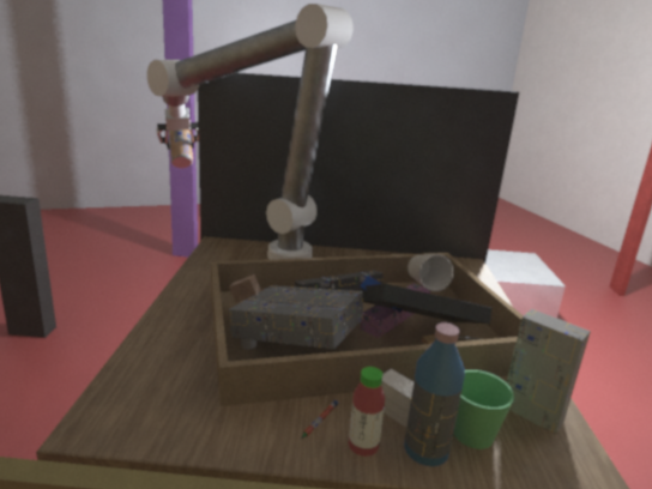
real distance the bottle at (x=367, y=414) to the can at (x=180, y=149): 107 centimetres
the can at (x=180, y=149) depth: 147 centimetres
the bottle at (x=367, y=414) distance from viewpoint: 69 centimetres
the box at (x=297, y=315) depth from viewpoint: 86 centimetres
